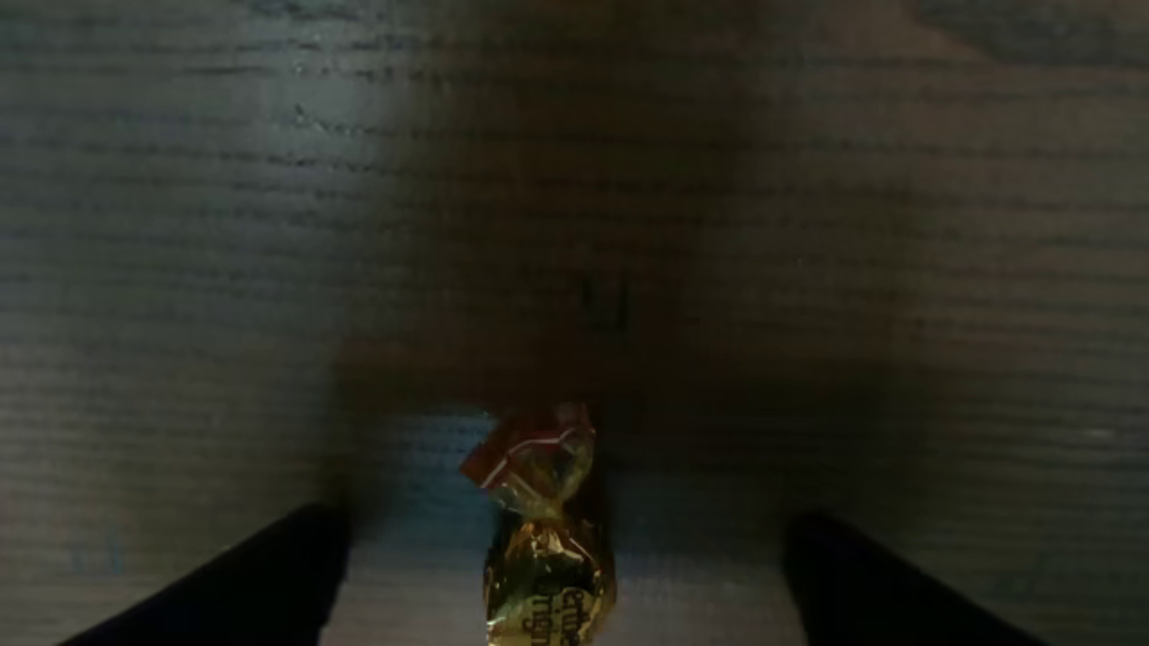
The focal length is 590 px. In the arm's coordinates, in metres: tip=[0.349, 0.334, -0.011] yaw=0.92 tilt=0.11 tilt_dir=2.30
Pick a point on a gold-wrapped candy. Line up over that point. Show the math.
Gold-wrapped candy: at (543, 546)
Where the gripper would land: (573, 509)
Offset right in the picture: about -0.004 m
Offset up in the picture: about 0.007 m (measured in the arm's xy plane; from this camera angle, the point appears below the landing spot)
Picture right, in the arm's axes = (cos(yaw), sin(yaw)) = (cos(0.92), sin(0.92)) = (0.606, 0.796)
Picture up, in the arm's axes = (-sin(yaw), cos(yaw)) = (-0.796, 0.606)
Move = offset right * picture right + offset up * picture up = -0.004 * (0.606, 0.796) + 0.007 * (-0.796, 0.606) = (-0.008, 0.001) m
Goal = tip + move = (0.349, 0.334) + (-0.008, 0.001) = (0.341, 0.335) m
Distance to move = sqrt((-0.008)^2 + 0.001^2) = 0.008 m
Lined up before the move (within 0.02 m)? 0.008 < 0.02, so yes
